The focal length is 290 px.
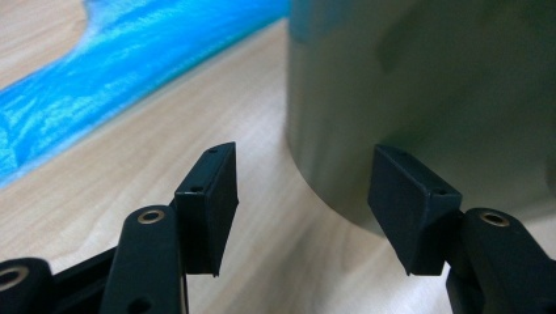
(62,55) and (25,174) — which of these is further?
(62,55)

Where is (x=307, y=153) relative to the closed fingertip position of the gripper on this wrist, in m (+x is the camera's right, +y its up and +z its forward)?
(0.007, 0.010, 0.052)

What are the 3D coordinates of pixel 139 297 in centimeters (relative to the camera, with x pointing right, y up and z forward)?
(-2.3, -2.3, 4.6)

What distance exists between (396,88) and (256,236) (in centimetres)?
11.3

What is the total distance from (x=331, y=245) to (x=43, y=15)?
11.93 inches

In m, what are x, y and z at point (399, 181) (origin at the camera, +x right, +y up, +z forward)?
(0.036, -0.007, 0.084)

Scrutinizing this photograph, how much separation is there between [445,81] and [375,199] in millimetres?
45

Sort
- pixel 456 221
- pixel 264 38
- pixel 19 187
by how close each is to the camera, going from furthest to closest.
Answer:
pixel 264 38 > pixel 19 187 > pixel 456 221

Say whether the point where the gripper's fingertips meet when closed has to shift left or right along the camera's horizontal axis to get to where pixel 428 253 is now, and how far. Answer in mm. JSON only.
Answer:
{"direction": "right", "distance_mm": 31}

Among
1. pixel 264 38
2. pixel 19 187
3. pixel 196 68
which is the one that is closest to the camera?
pixel 19 187

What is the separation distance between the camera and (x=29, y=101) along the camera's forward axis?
0.197 metres

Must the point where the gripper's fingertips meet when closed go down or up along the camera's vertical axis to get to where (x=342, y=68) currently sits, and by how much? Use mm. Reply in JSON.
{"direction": "up", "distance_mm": 36}

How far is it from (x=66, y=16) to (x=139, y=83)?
0.110 m

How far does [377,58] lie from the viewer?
81 millimetres

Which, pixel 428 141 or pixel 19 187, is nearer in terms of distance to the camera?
pixel 428 141

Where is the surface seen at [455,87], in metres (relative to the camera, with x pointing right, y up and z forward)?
(0.045, 0.018, 0.071)

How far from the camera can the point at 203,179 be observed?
0.259 ft

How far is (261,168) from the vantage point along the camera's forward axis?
18.5cm

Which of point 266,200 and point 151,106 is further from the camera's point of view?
point 151,106

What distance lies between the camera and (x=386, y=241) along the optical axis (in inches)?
6.52

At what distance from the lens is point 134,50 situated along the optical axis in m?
0.231

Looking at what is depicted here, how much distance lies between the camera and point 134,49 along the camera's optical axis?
0.232 m

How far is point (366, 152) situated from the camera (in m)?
0.111

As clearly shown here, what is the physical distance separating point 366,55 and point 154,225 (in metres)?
0.073

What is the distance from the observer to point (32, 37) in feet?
0.754

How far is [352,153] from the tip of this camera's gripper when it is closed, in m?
0.024

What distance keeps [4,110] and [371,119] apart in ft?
0.780
